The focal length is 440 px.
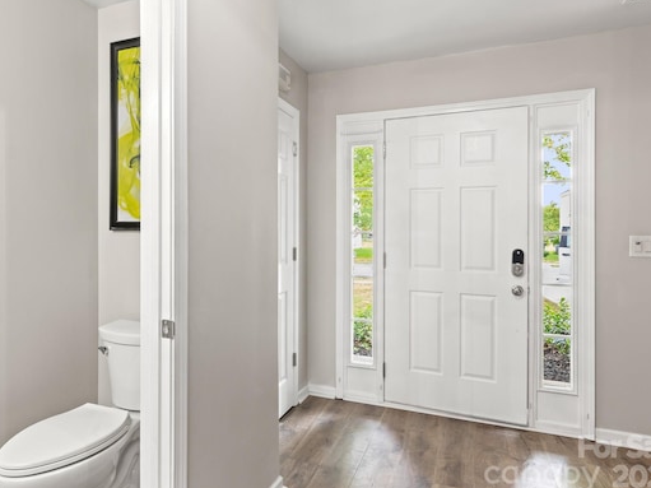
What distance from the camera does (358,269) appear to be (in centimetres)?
326

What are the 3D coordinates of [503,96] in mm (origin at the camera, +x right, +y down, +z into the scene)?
(1139, -949, 2887)

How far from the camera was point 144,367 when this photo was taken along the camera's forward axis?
143cm

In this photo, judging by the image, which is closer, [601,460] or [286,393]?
[601,460]

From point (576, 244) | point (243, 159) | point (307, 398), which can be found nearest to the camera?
point (243, 159)

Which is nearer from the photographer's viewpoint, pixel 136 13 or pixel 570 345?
pixel 136 13

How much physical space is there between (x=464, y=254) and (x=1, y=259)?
2.62 meters

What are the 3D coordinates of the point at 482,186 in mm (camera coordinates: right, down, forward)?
(1016, -375, 2936)

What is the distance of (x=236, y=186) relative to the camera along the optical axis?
1.76 meters

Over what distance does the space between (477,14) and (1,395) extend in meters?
3.06

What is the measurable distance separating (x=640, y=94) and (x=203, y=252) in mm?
2656

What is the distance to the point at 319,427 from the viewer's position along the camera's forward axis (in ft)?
9.24

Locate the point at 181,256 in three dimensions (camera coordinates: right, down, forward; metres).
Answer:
(-0.47, 0.04, 1.42)

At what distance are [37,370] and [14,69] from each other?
1.45m

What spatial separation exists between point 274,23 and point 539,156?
5.99 feet

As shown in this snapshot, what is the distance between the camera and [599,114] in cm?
270

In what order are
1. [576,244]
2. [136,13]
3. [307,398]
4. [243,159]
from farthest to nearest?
[307,398] > [576,244] > [136,13] > [243,159]

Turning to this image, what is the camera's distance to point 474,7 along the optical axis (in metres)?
2.37

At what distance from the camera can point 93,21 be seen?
93.5 inches

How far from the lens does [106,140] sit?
94.5 inches

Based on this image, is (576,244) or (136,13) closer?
(136,13)

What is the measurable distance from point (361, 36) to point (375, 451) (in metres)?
2.44

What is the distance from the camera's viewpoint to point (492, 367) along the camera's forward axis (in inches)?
116
